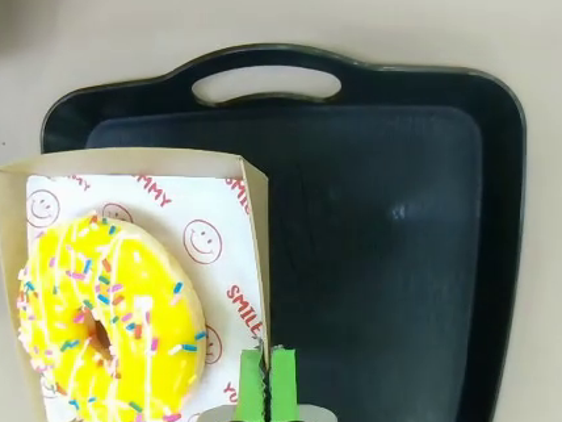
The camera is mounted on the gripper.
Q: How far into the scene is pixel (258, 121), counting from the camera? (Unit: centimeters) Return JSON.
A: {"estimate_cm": 27.9}
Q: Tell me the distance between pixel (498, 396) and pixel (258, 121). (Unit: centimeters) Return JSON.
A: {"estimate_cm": 24.3}
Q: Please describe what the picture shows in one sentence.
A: A yellow-iced donut with colourful sprinkles sits in a paper-lined cardboard box that overlaps a black tray, with green gripper tips visible at the bottom edge.
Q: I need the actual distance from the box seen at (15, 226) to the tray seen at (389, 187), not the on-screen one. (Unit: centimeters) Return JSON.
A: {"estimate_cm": 20.3}
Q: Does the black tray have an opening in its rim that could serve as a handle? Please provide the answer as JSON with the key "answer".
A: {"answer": "yes"}
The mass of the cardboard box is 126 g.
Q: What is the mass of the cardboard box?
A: The mass of the cardboard box is 126 g.
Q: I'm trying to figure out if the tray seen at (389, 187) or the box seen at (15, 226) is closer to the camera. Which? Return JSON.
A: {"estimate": "box"}
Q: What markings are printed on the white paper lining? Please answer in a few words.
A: Red smiley faces and words
